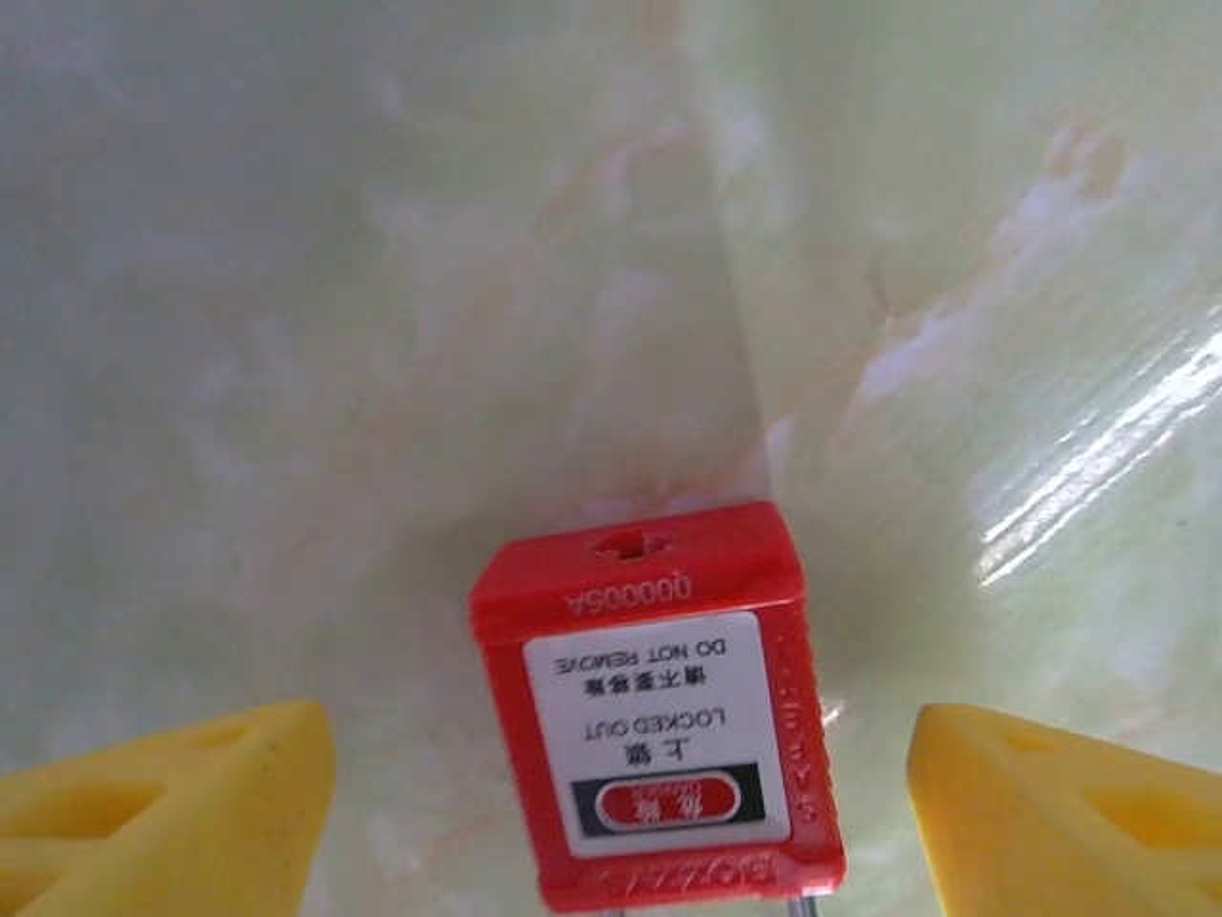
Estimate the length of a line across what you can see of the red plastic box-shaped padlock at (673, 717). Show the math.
Real size ~ 3.7 cm
Opposite edges: (509, 743), (816, 696)
Apparent size = sqrt((816 - 509)**2 + (743 - 696)**2) = 311 px
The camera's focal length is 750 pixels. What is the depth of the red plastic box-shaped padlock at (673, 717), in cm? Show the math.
Depth = focal length * real size / apparent size = 750 * 3.7 / 311 = 8.9 cm
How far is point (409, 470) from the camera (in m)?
0.105
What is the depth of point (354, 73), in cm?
9.3
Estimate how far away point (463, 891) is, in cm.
12.0
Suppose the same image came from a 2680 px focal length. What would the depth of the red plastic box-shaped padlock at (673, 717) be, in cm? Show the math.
Depth = focal length * real size / apparent size = 2680 * 3.7 / 311 = 31.9 cm
